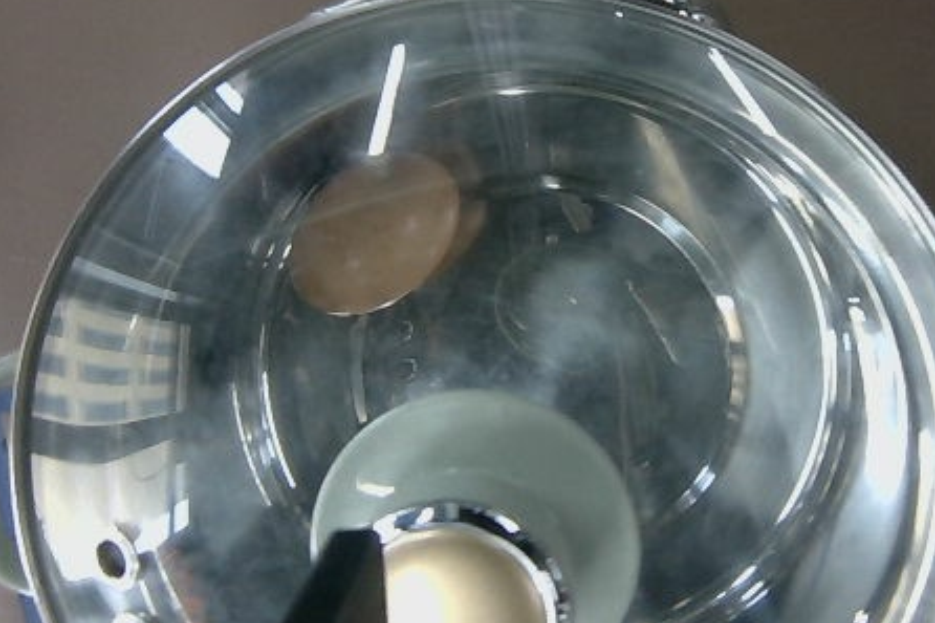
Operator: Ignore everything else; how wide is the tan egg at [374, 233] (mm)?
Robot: 41 millimeters.
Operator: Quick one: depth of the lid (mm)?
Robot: 316 millimeters.
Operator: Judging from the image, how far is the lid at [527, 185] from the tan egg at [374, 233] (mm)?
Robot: 53 millimeters.
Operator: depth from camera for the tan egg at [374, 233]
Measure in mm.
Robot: 291 millimeters.
